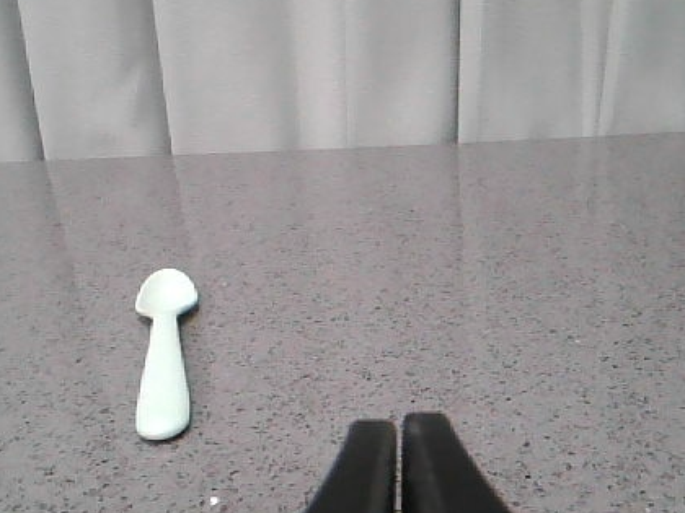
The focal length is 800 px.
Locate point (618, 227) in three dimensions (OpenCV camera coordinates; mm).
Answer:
(184, -20, 530)

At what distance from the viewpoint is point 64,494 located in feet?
1.012

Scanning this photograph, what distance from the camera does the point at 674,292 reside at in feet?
1.414

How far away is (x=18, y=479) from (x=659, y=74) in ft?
2.113

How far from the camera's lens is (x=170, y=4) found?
0.726 metres

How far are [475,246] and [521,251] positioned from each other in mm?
30

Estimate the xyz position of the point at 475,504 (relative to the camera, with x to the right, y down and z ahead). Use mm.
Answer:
(15, 28, 90)

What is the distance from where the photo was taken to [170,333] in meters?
0.404

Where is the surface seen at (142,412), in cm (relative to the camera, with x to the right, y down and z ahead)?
(-8.3, 6.6, 34.6)

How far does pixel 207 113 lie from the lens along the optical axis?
766 millimetres

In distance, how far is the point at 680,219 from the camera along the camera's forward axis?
0.536 m

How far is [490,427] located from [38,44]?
1.936 ft

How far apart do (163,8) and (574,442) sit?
564mm

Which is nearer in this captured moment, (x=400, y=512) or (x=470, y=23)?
(x=400, y=512)

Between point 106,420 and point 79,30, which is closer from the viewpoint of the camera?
point 106,420

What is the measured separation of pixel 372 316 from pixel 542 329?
8.9 centimetres

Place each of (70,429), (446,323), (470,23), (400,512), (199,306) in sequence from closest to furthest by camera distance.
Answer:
(400,512), (70,429), (446,323), (199,306), (470,23)

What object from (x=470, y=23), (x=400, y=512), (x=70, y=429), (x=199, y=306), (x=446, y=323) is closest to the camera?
(x=400, y=512)

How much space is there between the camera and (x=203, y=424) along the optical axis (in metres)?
0.345

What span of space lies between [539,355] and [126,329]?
21.4 cm

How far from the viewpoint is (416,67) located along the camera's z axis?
74.6cm

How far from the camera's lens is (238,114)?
769 mm

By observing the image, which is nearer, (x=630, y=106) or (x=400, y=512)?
(x=400, y=512)
